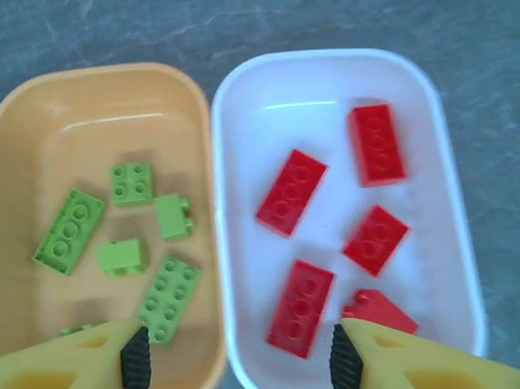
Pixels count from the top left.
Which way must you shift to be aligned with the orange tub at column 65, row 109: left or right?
left

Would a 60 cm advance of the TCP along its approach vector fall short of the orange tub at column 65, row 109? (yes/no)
no

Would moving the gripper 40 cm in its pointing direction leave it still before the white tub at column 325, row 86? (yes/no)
no

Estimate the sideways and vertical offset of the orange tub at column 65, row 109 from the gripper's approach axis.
left: 14.4 cm and down: 4.0 cm

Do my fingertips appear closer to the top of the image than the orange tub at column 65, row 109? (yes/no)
no

